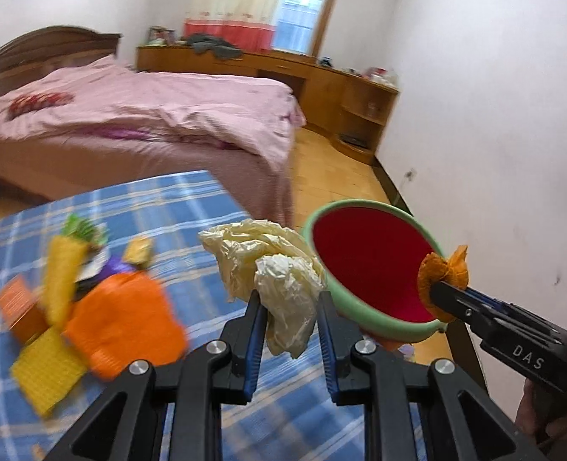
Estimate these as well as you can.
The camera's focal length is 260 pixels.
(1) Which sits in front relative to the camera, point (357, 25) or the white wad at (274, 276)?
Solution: It's the white wad at (274, 276).
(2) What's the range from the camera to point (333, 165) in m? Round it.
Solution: It's roughly 2.2 m from the lens.
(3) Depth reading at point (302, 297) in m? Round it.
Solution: Its depth is about 0.1 m.
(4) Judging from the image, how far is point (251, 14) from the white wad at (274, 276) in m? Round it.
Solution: About 3.6 m.
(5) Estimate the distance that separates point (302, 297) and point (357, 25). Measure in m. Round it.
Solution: Approximately 3.6 m.
